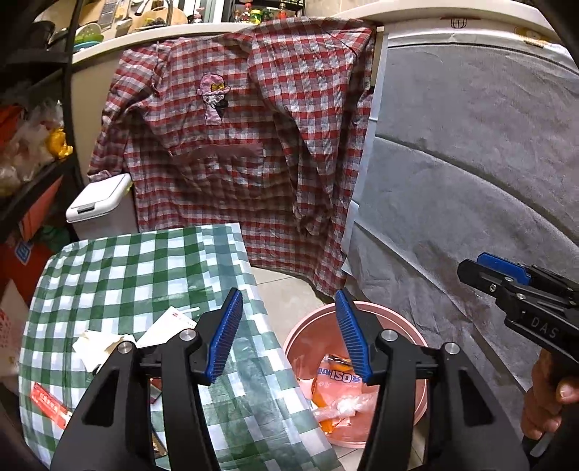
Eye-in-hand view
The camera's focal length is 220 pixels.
what's the real distance pixel <317, 114> to pixel <185, 263>
Answer: 39.0cm
How far into the scene is pixel <317, 114>, counting from the camera?
Answer: 41.6cm
Looking at this photo, what's the depth of pixel <238, 243>?
Answer: 42.2cm
What's the depth to pixel <287, 127>?
Answer: 46.8cm
Please verify whether the lens is less than 49cm from pixel <320, 286>.
Answer: no
which one closer to camera, pixel <276, 126> or pixel <185, 263>?
Answer: pixel <185, 263>
Quick one: depth of pixel <356, 224>?
Answer: 47.6cm
